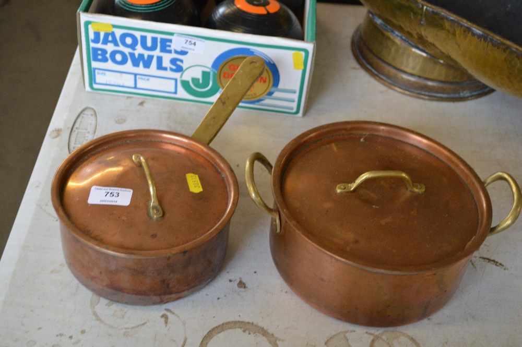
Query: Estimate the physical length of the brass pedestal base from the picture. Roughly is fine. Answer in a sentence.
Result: I'd put the brass pedestal base at 219 millimetres.
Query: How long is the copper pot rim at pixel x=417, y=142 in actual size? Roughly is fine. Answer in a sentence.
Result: I'd put the copper pot rim at pixel x=417, y=142 at 249 millimetres.
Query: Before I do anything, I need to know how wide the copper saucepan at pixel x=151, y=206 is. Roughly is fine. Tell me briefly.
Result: Best guess: 200 millimetres.
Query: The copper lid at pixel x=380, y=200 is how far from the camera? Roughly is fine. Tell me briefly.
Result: 838 millimetres.
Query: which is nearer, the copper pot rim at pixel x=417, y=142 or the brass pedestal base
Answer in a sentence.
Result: The copper pot rim is nearer.
